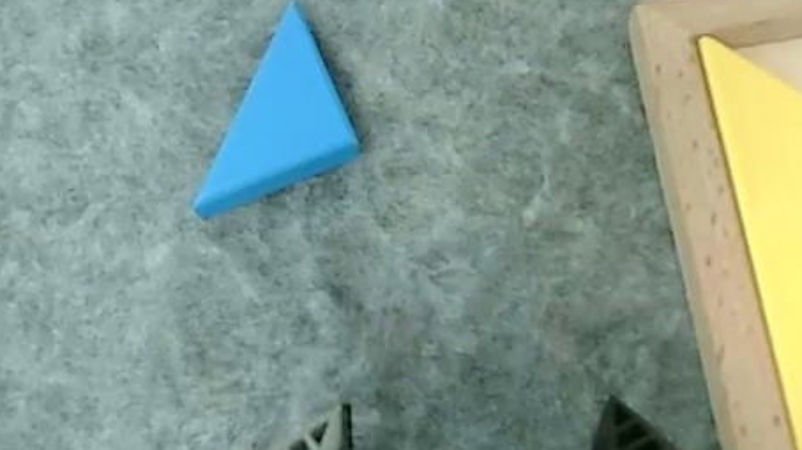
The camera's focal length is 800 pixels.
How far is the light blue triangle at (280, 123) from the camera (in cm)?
15.4
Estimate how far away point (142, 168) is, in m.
0.158
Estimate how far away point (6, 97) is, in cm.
16.2
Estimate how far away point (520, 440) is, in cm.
14.4
